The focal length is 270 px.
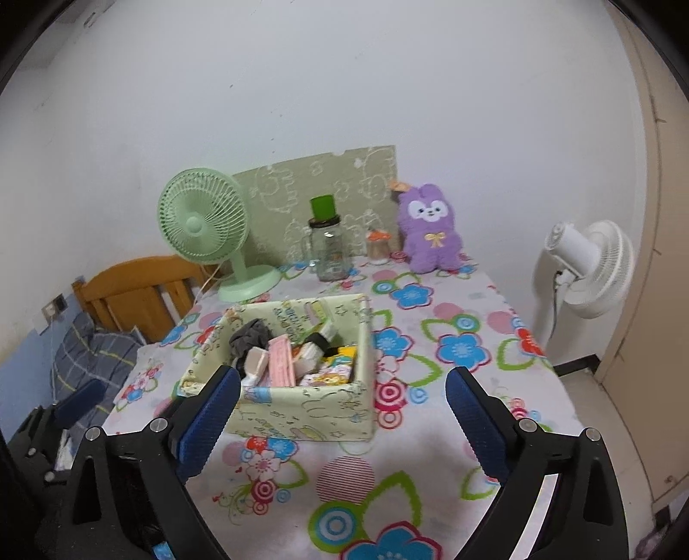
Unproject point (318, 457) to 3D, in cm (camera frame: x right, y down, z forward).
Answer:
(-2.5, 17.2, 24.2)

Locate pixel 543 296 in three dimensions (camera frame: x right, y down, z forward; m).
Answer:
(0.697, 0.003, 0.728)

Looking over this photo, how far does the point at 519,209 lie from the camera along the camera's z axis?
0.606m

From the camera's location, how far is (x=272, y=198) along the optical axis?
65.2 centimetres

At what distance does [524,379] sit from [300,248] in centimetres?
61.6

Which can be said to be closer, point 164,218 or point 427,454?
point 427,454

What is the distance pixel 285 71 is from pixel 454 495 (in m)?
0.837

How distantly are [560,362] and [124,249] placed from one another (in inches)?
75.15

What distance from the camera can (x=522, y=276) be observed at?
0.703 metres

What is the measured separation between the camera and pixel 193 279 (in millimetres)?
774

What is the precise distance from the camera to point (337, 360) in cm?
29.6

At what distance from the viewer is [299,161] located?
60.1cm

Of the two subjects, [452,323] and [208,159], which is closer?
[452,323]

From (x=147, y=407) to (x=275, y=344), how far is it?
0.913 ft

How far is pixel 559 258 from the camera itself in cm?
51.4

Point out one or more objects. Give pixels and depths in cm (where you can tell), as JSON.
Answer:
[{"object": "basket", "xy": [301, 409], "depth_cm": 21.8}, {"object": "white fan", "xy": [590, 262]}, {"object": "bunny", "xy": [430, 232], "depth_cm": 54.1}]

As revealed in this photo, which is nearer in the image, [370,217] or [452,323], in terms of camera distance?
[452,323]

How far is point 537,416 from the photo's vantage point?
0.720 ft
